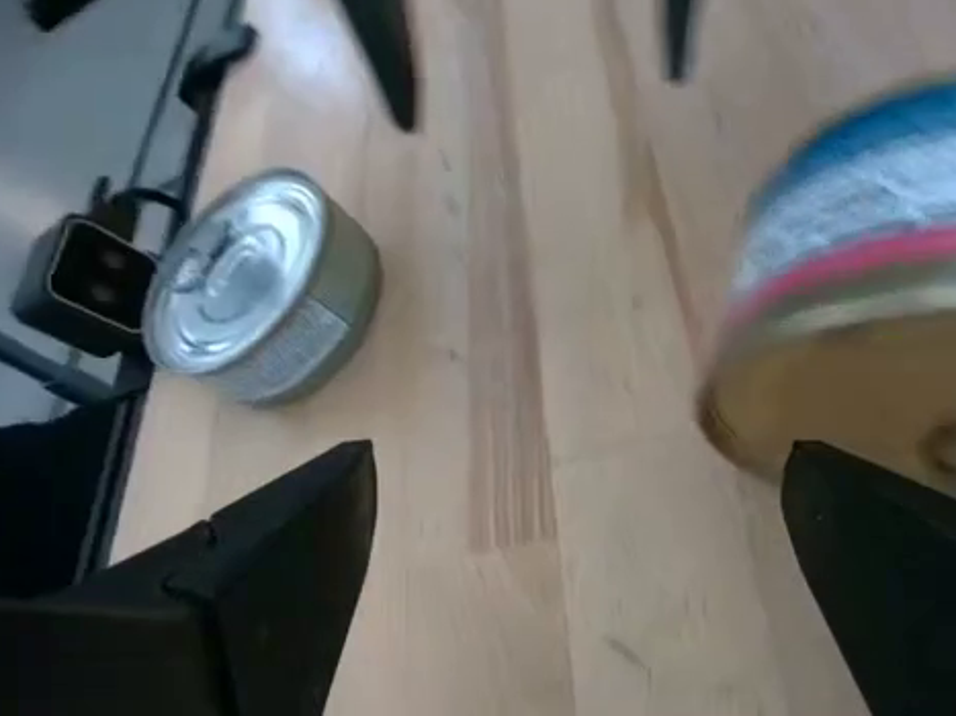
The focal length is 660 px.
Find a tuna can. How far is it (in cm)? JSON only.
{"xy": [267, 285], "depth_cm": 22.1}
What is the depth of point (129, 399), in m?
0.292
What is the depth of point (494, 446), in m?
0.194
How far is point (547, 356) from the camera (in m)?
0.199
